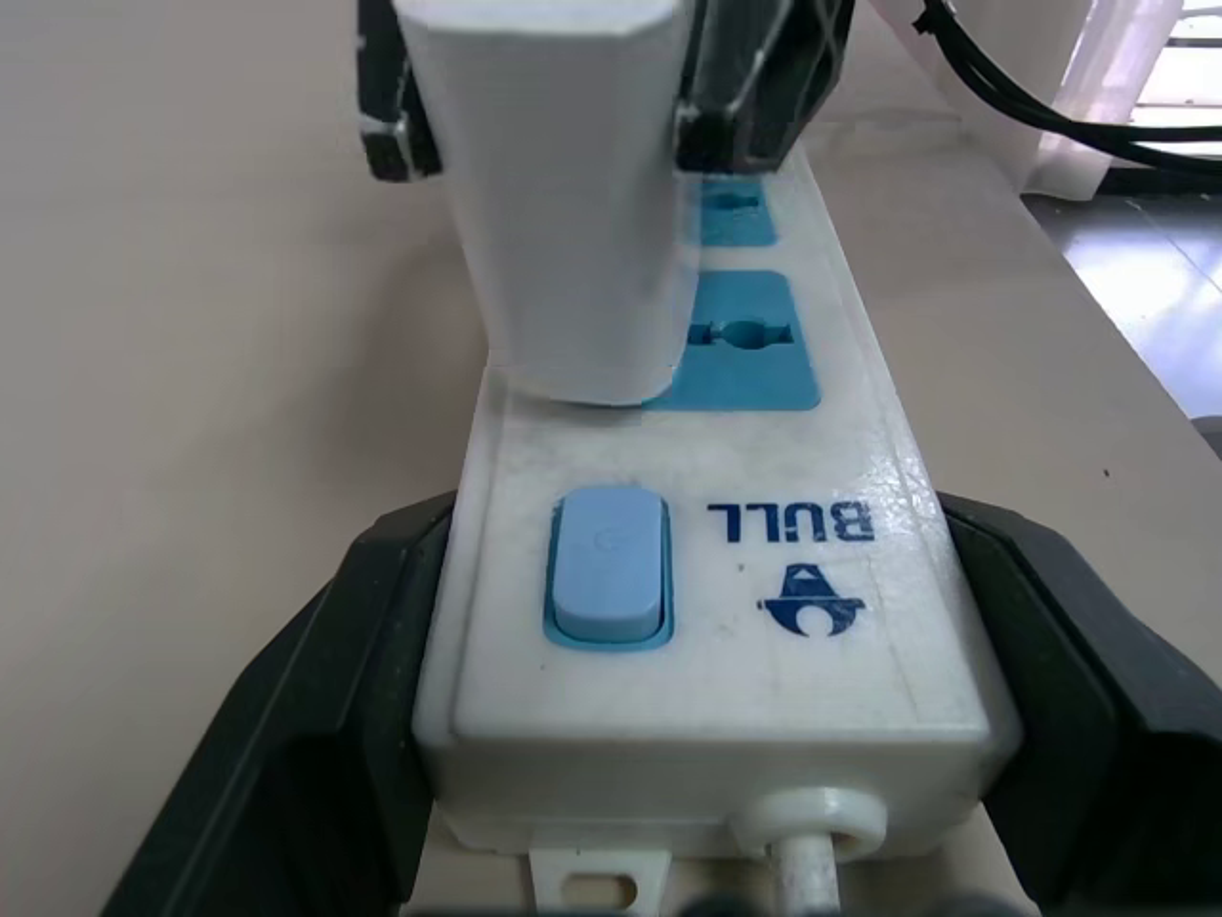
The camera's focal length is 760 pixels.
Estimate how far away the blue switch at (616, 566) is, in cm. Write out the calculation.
True size ≈ 1.2 cm
Endpoints: (551, 563), (668, 570)
Size in the image = √((668 − 551)² + (570 − 563)²) = 117 px
Depth = focal length × true size / size in the image = 760 × 1.2 / 117 = 7.8 cm
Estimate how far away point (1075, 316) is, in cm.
16.7
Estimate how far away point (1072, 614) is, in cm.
6.8
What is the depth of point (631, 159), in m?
0.062
